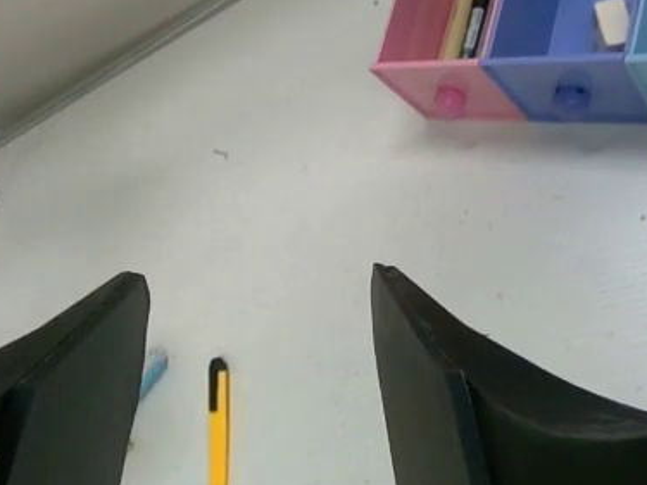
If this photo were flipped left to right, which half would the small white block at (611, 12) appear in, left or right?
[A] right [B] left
B
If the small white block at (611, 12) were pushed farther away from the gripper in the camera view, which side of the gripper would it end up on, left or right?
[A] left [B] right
B
